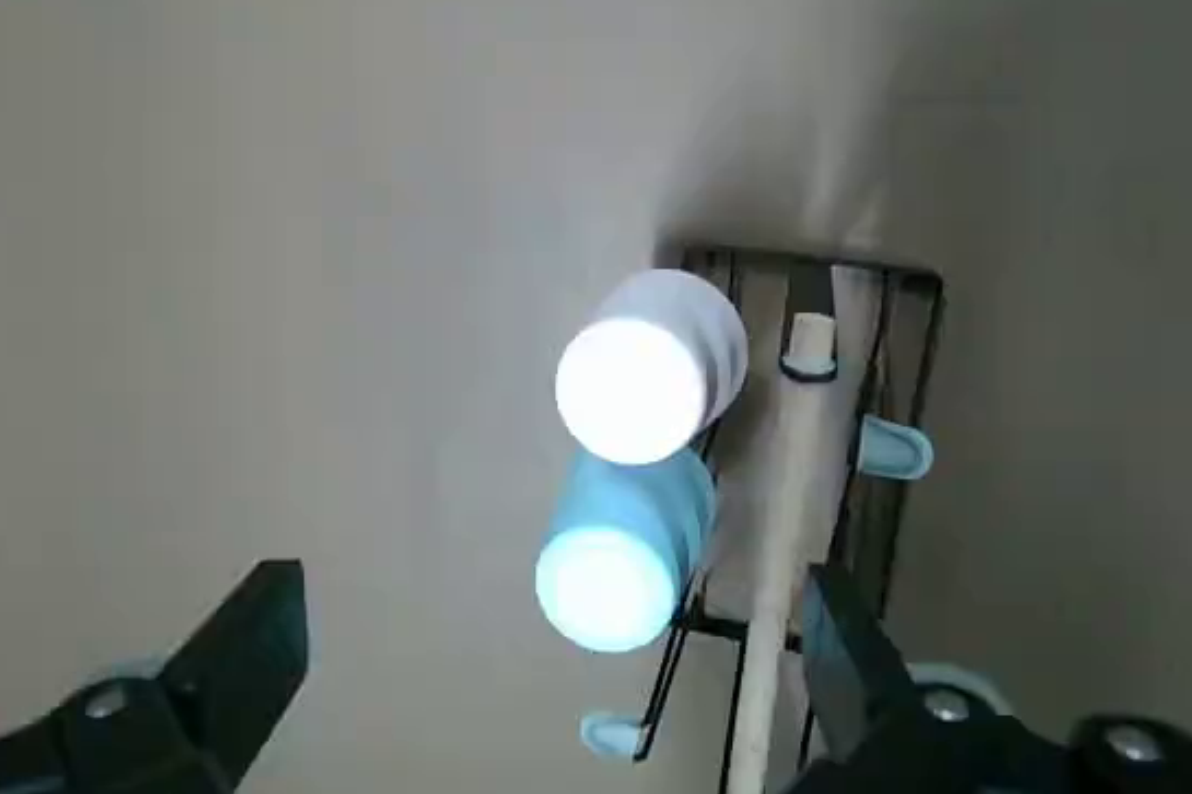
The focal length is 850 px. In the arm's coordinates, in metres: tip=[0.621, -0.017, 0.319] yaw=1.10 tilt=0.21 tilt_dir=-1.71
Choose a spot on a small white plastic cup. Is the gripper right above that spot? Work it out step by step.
Small white plastic cup: at (652, 372)
Where the gripper would land: (676, 356)
Error right in the picture ≈ -0.009 m
Error up in the picture ≈ -0.006 m
Picture right, in the arm's axes = (cos(yaw), sin(yaw)) = (cos(1.10), sin(1.10)) = (0.454, 0.891)
Picture up, in the arm's axes = (-sin(yaw), cos(yaw)) = (-0.891, 0.454)
Move = error right * picture right + error up * picture up = -0.009 * (0.454, 0.891) + (-0.006) * (-0.891, 0.454) = (0.001, -0.011) m
Goal = tip + move = (0.621, -0.017) + (0.001, -0.011) = (0.622, -0.028) m
Distance to move = sqrt(0.001^2 + (-0.011)^2) = 0.011 m
Lined up (within 0.02 m)? 0.011 < 0.02, so yes
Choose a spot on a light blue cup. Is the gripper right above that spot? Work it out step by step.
Light blue cup: at (624, 547)
Where the gripper would land: (676, 356)
Error right in the picture ≈ -0.020 m
Error up in the picture ≈ -0.078 m
Picture right, in the arm's axes = (cos(yaw), sin(yaw)) = (cos(1.10), sin(1.10)) = (0.454, 0.891)
Picture up, in the arm's axes = (-sin(yaw), cos(yaw)) = (-0.891, 0.454)
Move = error right * picture right + error up * picture up = -0.020 * (0.454, 0.891) + (-0.078) * (-0.891, 0.454) = (0.060, -0.053) m
Goal = tip + move = (0.621, -0.017) + (0.060, -0.053) = (0.681, -0.070) m
Distance to move = sqrt(0.060^2 + (-0.053)^2) = 0.080 m
Lined up (within 0.02 m)? 0.080 >= 0.02, so no
